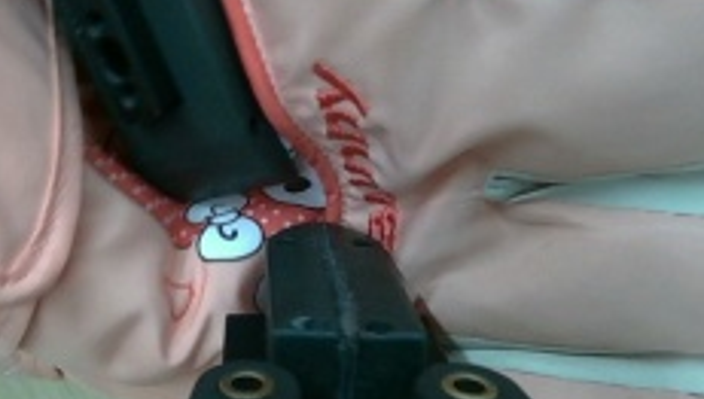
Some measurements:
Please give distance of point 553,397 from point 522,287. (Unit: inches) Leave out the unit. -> 0.7
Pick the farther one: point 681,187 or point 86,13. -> point 681,187
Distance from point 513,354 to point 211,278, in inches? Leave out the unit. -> 2.0
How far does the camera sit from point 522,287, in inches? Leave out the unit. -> 4.1
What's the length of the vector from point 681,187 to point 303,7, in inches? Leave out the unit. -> 2.5
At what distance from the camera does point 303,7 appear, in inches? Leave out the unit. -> 3.5
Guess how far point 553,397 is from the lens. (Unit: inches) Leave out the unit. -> 4.0
